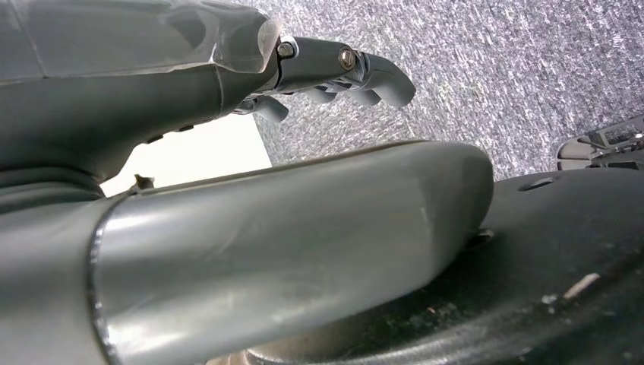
**Question:** I want to know how far pixel <305, 21> is from the camera. [metres]
**Answer:** Depth: 1.01 metres.

**Question:** Quick one: pixel <497, 86> nearer the lens than pixel <556, 23>? Write 1 for yes and 0 for no.
**Answer:** 0

**Question:** Pixel <326, 30> is how far from the camera, in metres?
**Answer:** Depth: 0.96 metres.

**Question:** Is pixel <572, 42> less than 1 metre away from where the picture was taken? Write 1 for yes and 0 for no.
**Answer:** 1

**Question:** Let me know the depth of pixel <528, 43>. [metres]
**Answer:** Pixel <528, 43> sits about 0.58 metres away.

